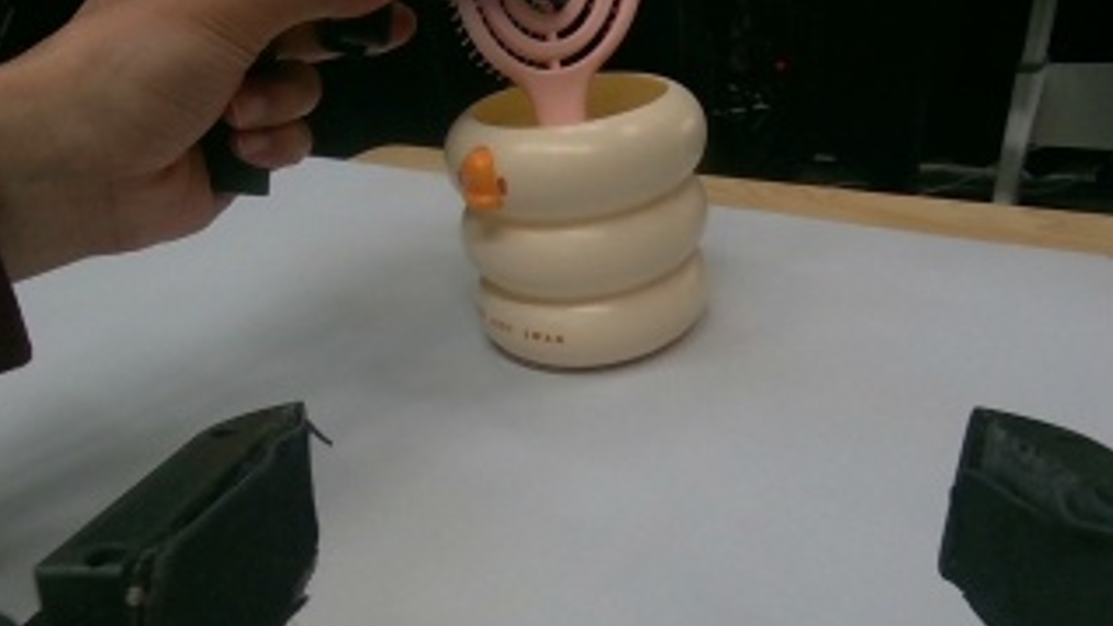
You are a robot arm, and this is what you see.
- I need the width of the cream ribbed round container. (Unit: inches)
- 4 inches
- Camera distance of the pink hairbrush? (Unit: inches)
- 11 inches
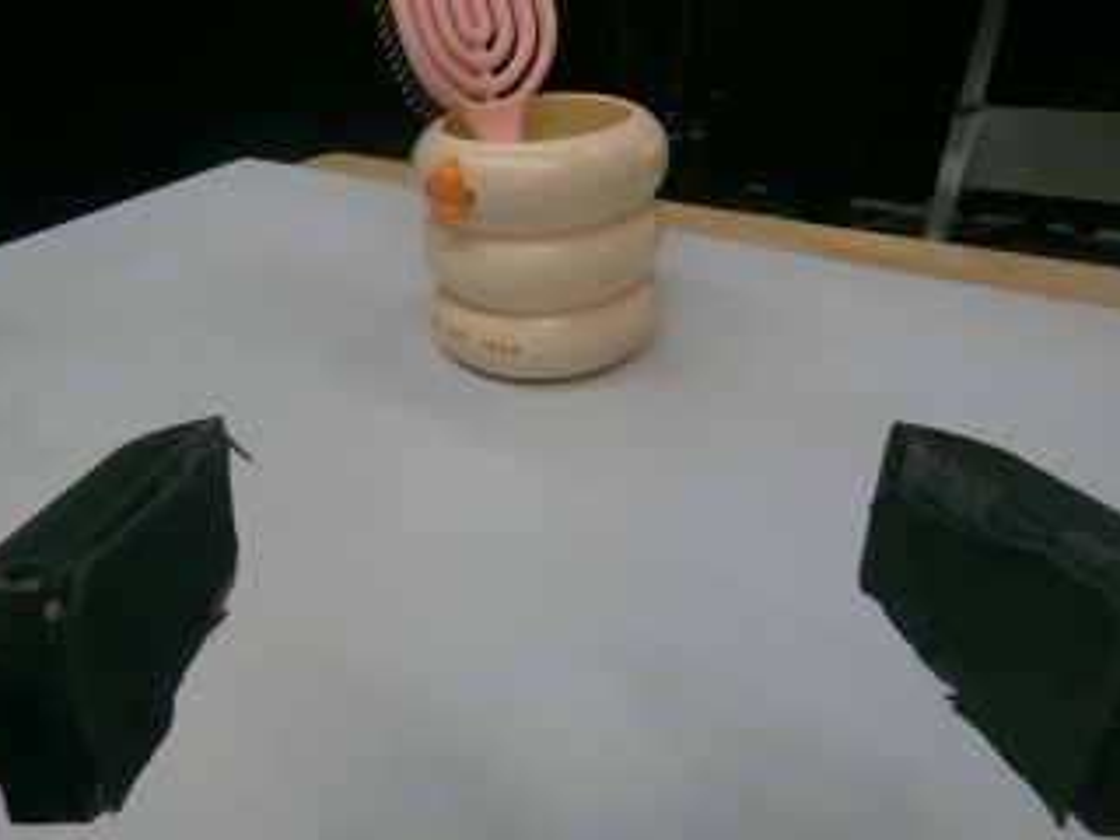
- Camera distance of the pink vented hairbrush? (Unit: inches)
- 12 inches
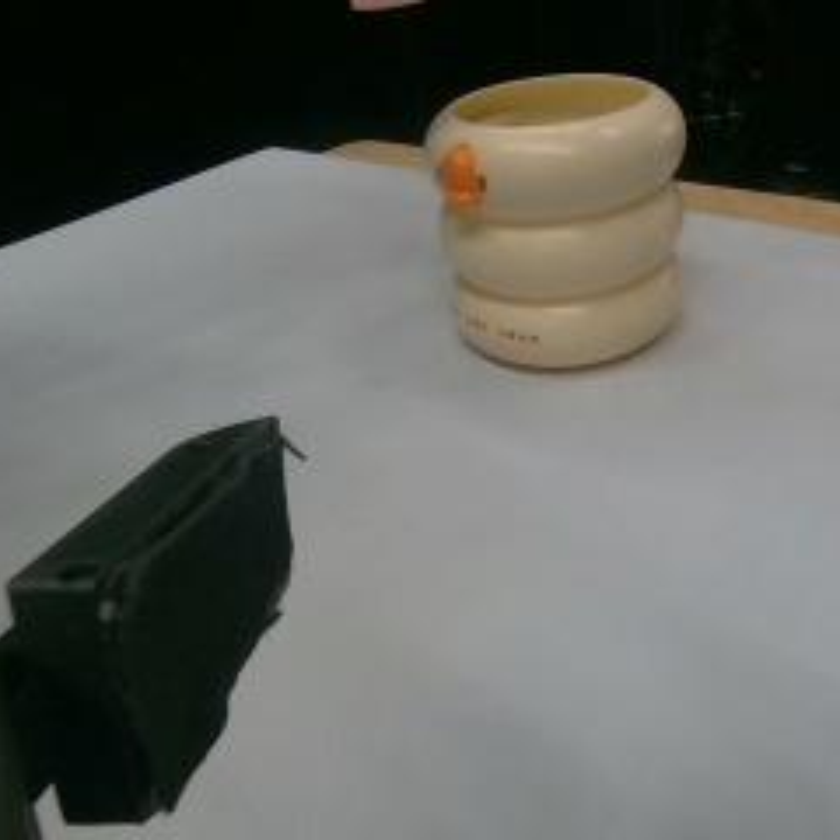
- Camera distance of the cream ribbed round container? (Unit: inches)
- 10 inches
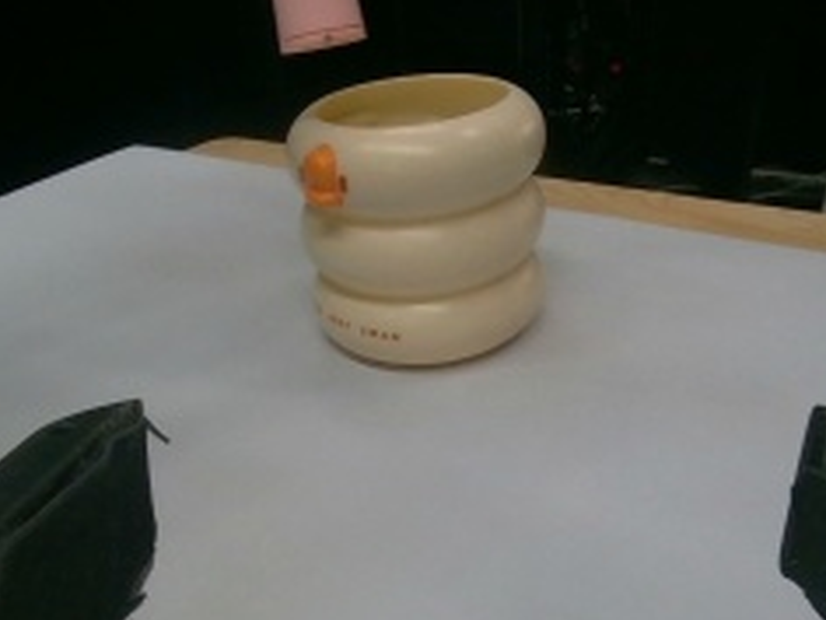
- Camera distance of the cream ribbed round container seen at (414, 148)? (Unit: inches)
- 10 inches
